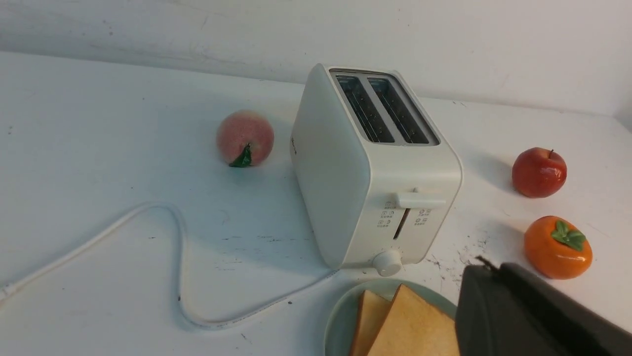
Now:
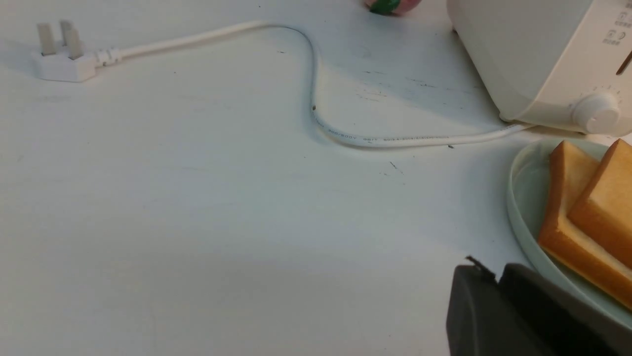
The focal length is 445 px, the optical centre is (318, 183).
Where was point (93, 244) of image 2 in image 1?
out of view
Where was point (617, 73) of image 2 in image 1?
[394, 238]
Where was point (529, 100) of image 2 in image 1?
[339, 262]
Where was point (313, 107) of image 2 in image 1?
[178, 297]
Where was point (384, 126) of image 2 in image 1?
[238, 297]
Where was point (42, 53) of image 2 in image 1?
out of view
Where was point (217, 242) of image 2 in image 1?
out of view
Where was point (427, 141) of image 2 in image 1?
[270, 305]
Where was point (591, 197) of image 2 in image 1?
[370, 352]
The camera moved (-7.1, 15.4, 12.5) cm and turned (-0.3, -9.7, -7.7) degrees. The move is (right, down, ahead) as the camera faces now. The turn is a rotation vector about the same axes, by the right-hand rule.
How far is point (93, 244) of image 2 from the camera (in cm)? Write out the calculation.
In image 1: out of view, so can't triangulate
Depth: about 22.1 cm
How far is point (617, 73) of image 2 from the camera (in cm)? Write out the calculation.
In image 1: (394, 238)
Lens distortion: small
Without the rotation = (394, 238) rotated by (0.3, 9.7, 7.7) degrees = (466, 253)
Shift in y = 253 - 73 = 180 px
Pixels from centre = 253 - 183 = 70 px
Depth = (focal length * move down - pixels from centre * move ahead) / shift = (445 * 15.4 - 70 * 12.5) / 180 = (6853 - 875) / 180 = 5978 / 180 = 33.2 cm
